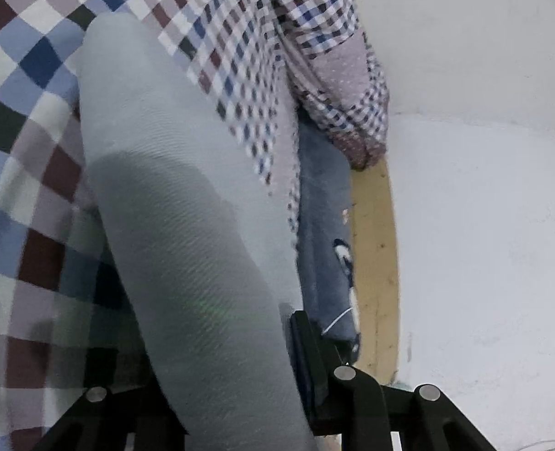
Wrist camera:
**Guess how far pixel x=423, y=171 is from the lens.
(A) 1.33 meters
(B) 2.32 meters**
(A)

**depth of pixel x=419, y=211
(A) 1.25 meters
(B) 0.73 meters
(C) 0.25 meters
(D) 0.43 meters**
(A)

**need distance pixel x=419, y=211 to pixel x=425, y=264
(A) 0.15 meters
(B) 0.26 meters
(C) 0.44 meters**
(B)

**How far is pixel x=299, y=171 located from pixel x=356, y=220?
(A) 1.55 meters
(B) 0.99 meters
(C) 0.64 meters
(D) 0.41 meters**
(D)

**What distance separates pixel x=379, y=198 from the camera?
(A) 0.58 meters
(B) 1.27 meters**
(B)

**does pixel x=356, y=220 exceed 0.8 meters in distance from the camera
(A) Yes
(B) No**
(A)

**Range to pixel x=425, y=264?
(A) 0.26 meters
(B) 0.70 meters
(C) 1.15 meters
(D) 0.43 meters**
(C)

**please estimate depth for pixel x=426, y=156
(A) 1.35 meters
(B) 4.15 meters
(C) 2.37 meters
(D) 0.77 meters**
(A)

